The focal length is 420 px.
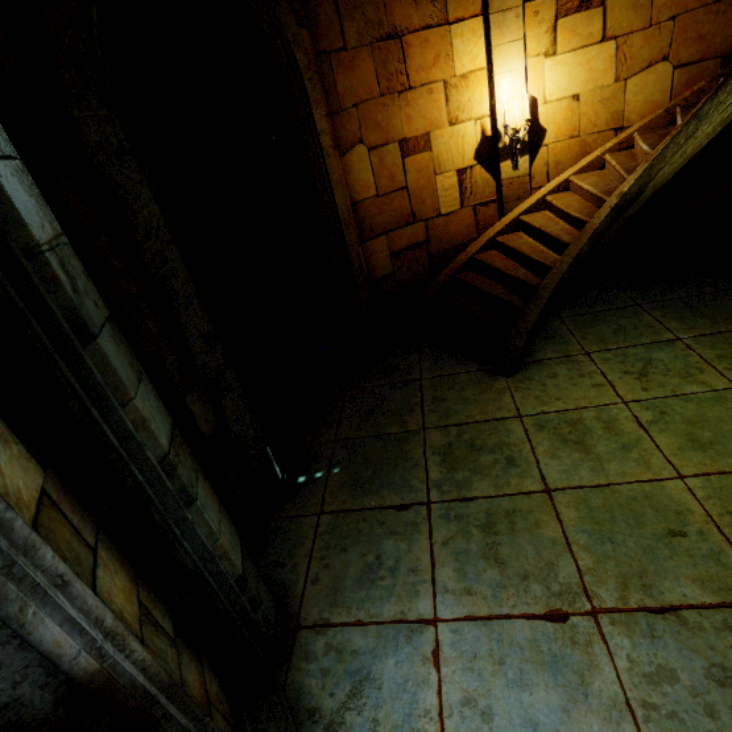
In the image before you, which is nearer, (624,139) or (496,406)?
(496,406)

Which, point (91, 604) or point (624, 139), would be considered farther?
point (624, 139)

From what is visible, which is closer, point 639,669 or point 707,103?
point 639,669

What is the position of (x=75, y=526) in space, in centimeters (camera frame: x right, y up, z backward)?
(-128, -71, -187)

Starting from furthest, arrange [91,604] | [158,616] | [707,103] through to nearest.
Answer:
[707,103]
[158,616]
[91,604]

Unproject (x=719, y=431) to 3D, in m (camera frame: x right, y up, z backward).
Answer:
(3.40, -0.63, -4.05)

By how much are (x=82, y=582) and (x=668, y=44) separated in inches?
340

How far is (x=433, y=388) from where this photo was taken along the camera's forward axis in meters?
5.79

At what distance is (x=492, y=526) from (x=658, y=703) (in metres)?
1.51

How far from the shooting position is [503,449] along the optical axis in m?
4.53

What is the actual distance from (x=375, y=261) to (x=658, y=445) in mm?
4666

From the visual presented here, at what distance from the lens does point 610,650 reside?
2.78 meters

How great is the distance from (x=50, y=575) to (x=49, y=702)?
419 millimetres

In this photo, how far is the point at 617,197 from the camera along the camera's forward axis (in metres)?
4.86

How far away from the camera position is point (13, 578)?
4.34ft

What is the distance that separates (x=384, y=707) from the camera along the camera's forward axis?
2806 mm

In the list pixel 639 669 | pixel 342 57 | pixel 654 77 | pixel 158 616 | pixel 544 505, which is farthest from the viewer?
pixel 654 77

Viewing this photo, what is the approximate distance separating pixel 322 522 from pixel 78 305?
311 cm

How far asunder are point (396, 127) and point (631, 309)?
4490 mm

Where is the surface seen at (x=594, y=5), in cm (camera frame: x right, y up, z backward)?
(322, 508, -592)

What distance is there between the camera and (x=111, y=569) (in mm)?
2010

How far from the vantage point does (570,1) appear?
19.5ft

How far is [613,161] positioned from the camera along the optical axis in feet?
19.4
